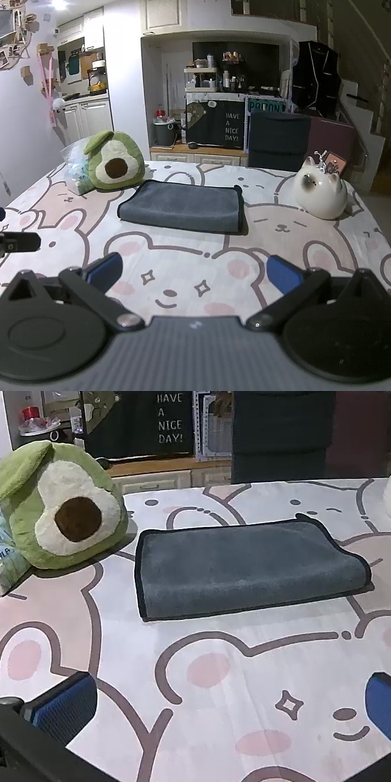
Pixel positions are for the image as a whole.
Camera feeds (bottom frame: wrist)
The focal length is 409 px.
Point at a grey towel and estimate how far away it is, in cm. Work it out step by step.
Location: (246, 568)
Opposite edges: (134, 578), (356, 554)
Span in pixels = √((356 - 134)² + (578 - 554)²) = 223 px
True span ≈ 29.9 cm
Depth = focal length × true span / span in pixels = 409 × 29.9 / 223 = 54.8 cm
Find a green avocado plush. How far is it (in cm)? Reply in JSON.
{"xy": [58, 505], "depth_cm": 51.5}
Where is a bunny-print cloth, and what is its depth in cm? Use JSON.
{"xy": [287, 674], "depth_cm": 41.2}
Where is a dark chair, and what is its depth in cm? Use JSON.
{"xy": [282, 431], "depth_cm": 133.8}
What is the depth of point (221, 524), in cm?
66.0
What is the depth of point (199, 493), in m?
0.749
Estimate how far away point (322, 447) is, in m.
1.422
